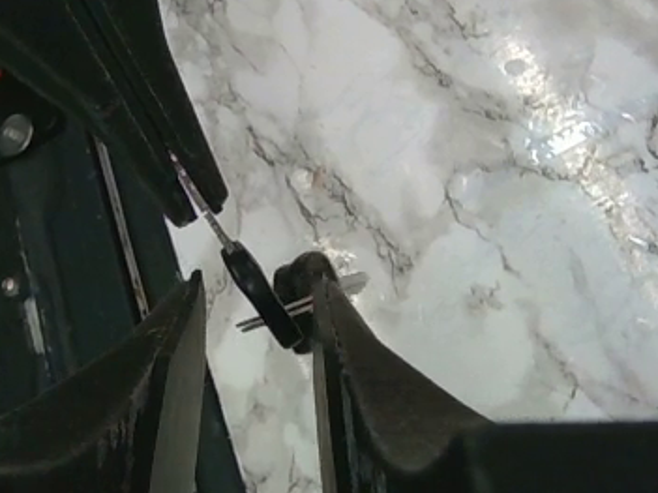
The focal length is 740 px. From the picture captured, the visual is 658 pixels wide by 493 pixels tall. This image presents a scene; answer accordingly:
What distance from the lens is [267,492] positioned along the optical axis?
355 millimetres

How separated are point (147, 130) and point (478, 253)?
0.762ft

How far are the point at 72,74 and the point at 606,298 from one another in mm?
258

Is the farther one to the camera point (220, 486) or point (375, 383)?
point (220, 486)

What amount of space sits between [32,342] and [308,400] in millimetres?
180

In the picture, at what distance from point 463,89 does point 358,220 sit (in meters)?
0.083

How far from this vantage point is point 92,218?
0.434 metres

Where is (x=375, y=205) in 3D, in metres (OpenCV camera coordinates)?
(0.023, -0.021, 0.367)

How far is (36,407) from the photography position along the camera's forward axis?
8.4cm

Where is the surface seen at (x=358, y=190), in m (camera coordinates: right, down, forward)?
(0.015, -0.029, 0.373)

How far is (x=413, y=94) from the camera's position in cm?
37.4

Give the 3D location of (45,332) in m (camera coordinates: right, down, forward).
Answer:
(-0.166, 0.050, 0.426)

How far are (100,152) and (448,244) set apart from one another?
8.95 inches

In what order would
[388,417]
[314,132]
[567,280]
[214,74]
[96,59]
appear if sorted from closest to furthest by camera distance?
[388,417] < [96,59] < [567,280] < [314,132] < [214,74]

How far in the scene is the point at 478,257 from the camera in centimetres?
34.2

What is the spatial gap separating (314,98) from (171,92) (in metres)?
0.268

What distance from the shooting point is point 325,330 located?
11.5 centimetres

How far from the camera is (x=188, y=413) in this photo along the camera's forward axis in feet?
0.391

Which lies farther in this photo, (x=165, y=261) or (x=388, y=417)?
(x=165, y=261)

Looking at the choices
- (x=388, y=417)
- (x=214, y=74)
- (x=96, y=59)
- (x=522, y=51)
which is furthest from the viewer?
(x=214, y=74)

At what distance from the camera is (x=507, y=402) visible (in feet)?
1.062

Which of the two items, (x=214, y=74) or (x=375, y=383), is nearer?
(x=375, y=383)

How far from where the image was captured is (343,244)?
0.370 meters
